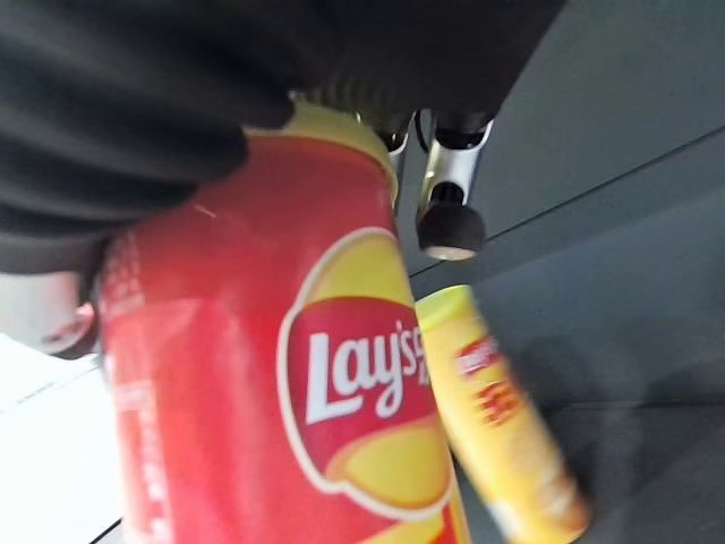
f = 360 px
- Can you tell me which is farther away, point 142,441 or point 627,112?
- point 627,112
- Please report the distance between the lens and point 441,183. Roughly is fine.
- 12cm
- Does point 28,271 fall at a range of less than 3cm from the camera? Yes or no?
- no
